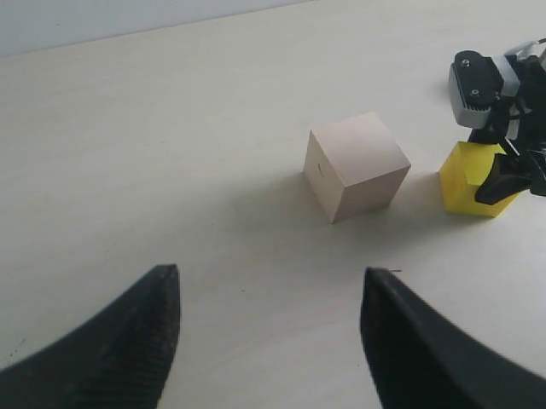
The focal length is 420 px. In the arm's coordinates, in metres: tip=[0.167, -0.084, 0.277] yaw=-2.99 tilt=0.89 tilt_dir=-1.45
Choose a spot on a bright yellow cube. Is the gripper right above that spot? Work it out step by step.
Bright yellow cube: at (462, 181)
Spot straight below the gripper: (259, 390)
Error right in the picture ≈ 0.215 m
Error up in the picture ≈ 0.203 m
Picture right, in the arm's axes = (cos(yaw), sin(yaw)) = (cos(-2.99), sin(-2.99)) = (-0.989, -0.151)
Picture up, in the arm's axes = (-sin(yaw), cos(yaw)) = (0.151, -0.989)
Move = error right × picture right + error up × picture up = 0.215 × (-0.989, -0.151) + 0.203 × (0.151, -0.989) = (-0.182, -0.233) m
Target = tip + move = (0.167, -0.084) + (-0.182, -0.233) = (-0.015, -0.317) m
Distance to move = √((-0.182)² + (-0.233)²) = 0.296 m
Lined up (within 0.02 m)? 0.296 ≥ 0.02, so no
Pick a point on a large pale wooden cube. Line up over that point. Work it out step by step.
Large pale wooden cube: at (356, 166)
Spot straight below the gripper: (259, 390)
Error right in the picture ≈ 0.093 m
Error up in the picture ≈ 0.200 m
Picture right, in the arm's axes = (cos(yaw), sin(yaw)) = (cos(-2.99), sin(-2.99)) = (-0.989, -0.151)
Picture up, in the arm's axes = (-sin(yaw), cos(yaw)) = (0.151, -0.989)
Move = error right × picture right + error up × picture up = 0.093 × (-0.989, -0.151) + 0.200 × (0.151, -0.989) = (-0.062, -0.212) m
Target = tip + move = (0.167, -0.084) + (-0.062, -0.212) = (0.105, -0.296) m
Distance to move = √((-0.062)² + (-0.212)²) = 0.221 m
Already lined up (within 0.02 m)? 0.221 ≥ 0.02, so no
